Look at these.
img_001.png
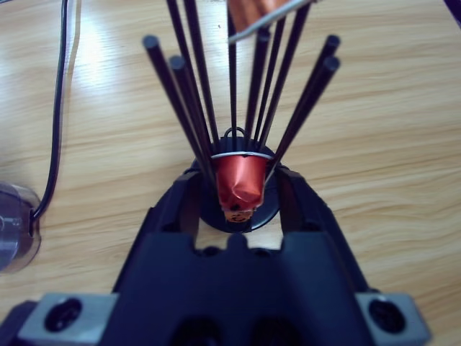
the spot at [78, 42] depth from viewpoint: 286 mm.
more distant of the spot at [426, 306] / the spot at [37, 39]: The spot at [37, 39].
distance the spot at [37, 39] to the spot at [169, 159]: 270 mm.
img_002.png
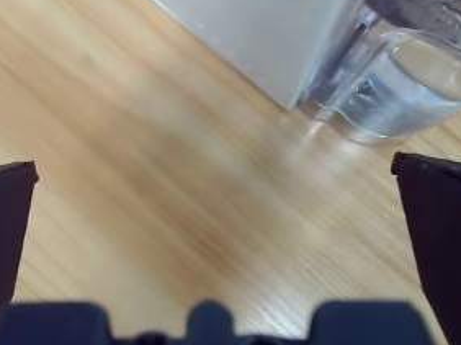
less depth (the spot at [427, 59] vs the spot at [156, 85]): The spot at [427, 59].
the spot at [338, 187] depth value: 291 mm.
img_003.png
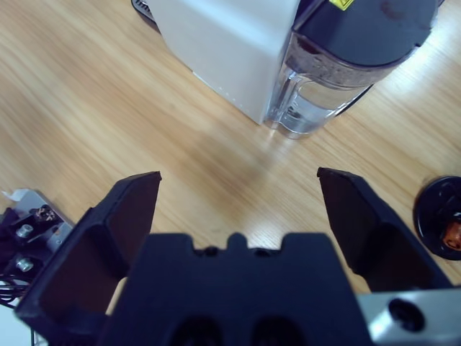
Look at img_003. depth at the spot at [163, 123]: 303 mm.
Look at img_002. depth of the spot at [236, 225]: 286 mm.
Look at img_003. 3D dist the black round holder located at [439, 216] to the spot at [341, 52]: 274 mm.
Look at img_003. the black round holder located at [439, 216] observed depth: 272 mm.
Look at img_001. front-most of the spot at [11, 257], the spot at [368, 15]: The spot at [11, 257].
